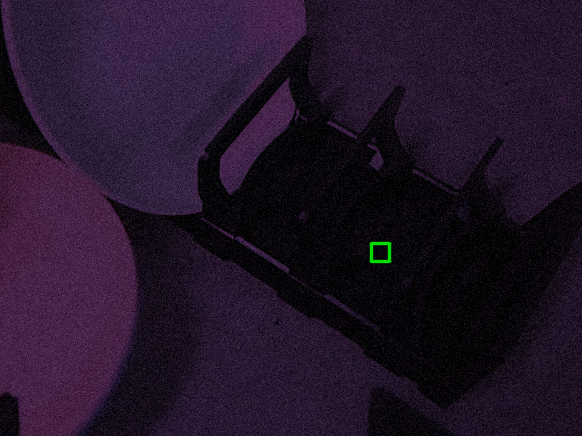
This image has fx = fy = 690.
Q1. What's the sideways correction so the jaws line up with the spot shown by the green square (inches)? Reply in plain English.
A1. 4.2in to the right, more or less.

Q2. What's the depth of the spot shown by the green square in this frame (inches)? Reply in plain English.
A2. I'd estimate 15.8in.

